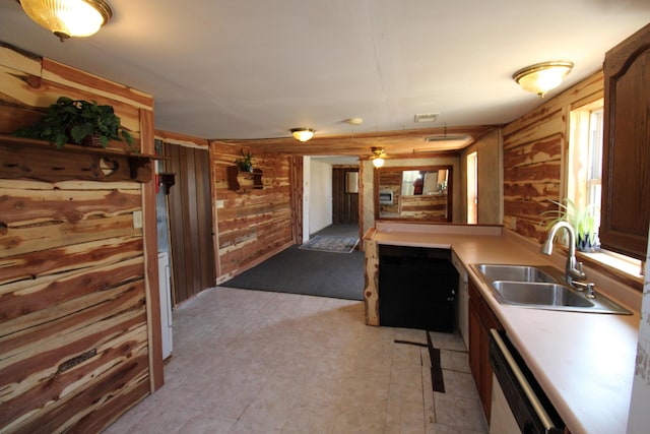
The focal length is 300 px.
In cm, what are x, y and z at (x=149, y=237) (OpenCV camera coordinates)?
(-123, 14, 211)

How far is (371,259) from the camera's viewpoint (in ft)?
10.1

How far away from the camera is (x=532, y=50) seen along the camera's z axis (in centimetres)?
152

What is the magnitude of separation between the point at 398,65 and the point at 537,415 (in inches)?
66.0

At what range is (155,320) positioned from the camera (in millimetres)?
2178

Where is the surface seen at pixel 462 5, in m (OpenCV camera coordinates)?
(0.52, -0.80, 1.13)

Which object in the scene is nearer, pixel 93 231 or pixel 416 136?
pixel 93 231

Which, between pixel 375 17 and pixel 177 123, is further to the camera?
pixel 177 123

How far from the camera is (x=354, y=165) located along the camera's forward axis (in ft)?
32.9

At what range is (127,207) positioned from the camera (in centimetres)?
196

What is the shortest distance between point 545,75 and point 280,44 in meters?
1.49

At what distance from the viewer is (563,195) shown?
2.09 meters

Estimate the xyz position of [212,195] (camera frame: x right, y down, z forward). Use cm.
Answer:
(-161, -31, 430)

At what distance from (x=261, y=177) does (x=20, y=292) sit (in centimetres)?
415

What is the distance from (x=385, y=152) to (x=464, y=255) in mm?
3755

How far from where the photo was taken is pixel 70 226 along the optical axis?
1.67 m

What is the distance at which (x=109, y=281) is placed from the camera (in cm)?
187

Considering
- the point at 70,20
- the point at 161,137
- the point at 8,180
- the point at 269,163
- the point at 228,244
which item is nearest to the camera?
the point at 70,20

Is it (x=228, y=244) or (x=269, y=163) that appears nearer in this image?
(x=228, y=244)

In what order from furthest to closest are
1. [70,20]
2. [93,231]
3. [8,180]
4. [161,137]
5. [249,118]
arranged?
[161,137] > [249,118] > [93,231] > [8,180] > [70,20]

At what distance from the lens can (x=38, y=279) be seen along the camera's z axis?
1.53m

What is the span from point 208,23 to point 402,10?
31.2 inches

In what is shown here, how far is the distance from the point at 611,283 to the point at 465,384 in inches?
46.2
